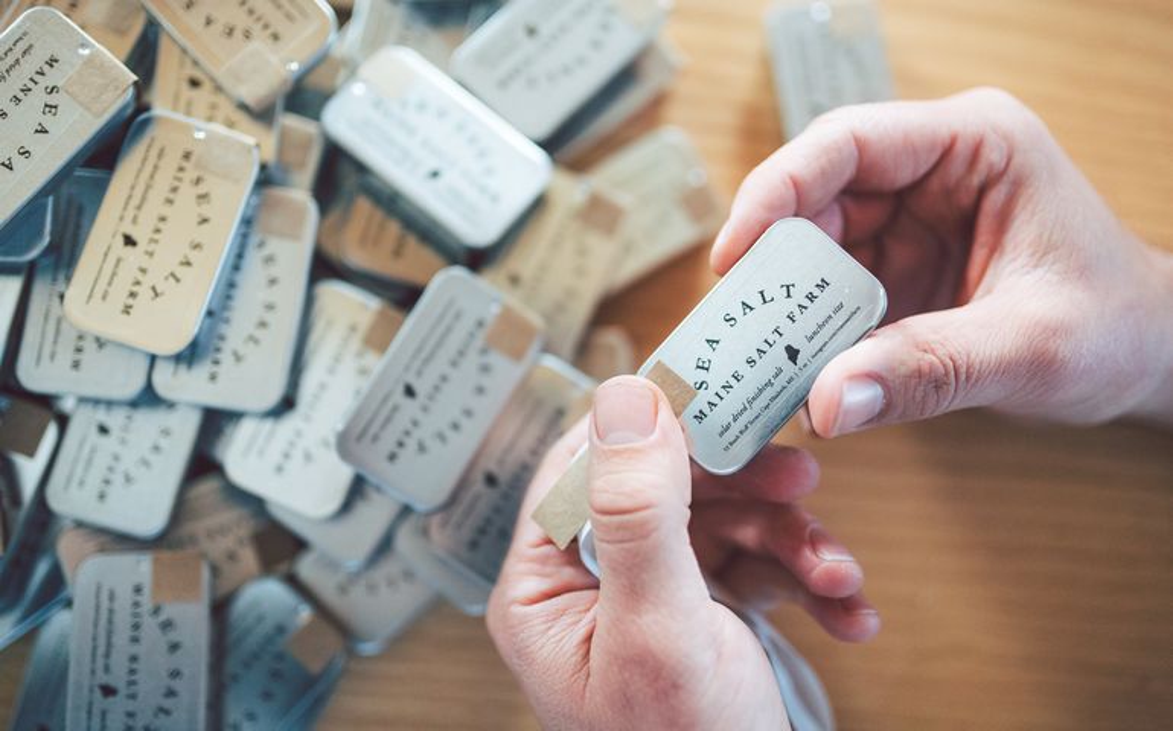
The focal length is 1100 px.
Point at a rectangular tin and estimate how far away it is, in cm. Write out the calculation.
Position in the image: (162, 233)
Edges: (116, 340), (207, 124)
Apparent size = sqrt((207 - 116)^2 + (340 - 124)^2) = 234 px
Physical size: about 6.1 cm
Depth = focal length * physical size / apparent size = 1100 * 6.1 / 234 = 28.7 cm
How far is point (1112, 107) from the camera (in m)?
0.354
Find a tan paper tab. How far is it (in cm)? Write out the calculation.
Position in the image: (565, 504)
Edges: (553, 541), (585, 450)
Apparent size = sqrt((585 - 553)^2 + (541 - 450)^2) = 96 px
Physical size: about 2.1 cm
Depth = focal length * physical size / apparent size = 1100 * 2.1 / 96 = 24.1 cm
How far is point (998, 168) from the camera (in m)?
0.271
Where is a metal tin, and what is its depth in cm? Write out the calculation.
Position in the image: (765, 340)
Edges: (689, 450), (838, 245)
Apparent size = sqrt((838 - 689)^2 + (450 - 245)^2) = 253 px
Physical size: about 5.4 cm
Depth = focal length * physical size / apparent size = 1100 * 5.4 / 253 = 23.5 cm
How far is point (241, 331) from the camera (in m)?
0.299
